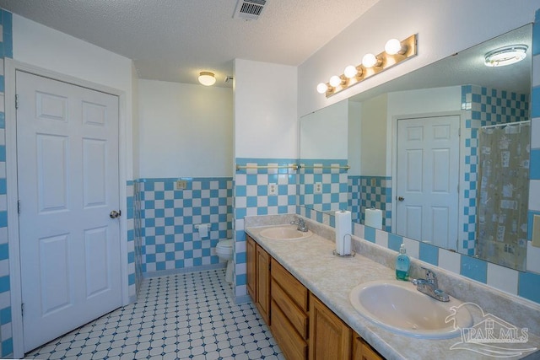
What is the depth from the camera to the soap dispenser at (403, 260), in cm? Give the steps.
Opposite edges: (403, 243), (402, 280)
Physical size across the view ≈ 18.3 cm
Size in the image = √((403 - 402)² + (280 - 243)²) = 37 px
Focal length ≈ 260 px
Depth = focal length × physical size / size in the image = 260 × 18.3 / 37 = 128.6 cm
